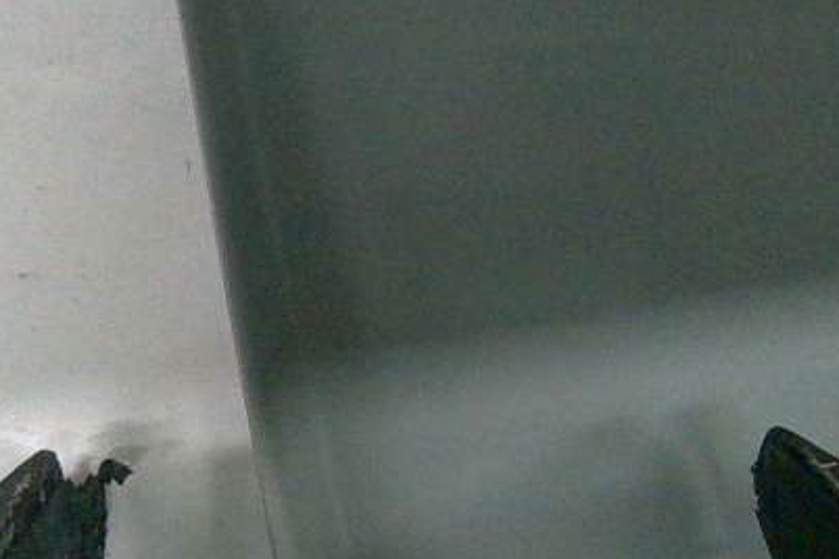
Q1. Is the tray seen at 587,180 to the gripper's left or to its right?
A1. right

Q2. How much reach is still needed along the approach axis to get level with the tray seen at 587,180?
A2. 5 centimetres

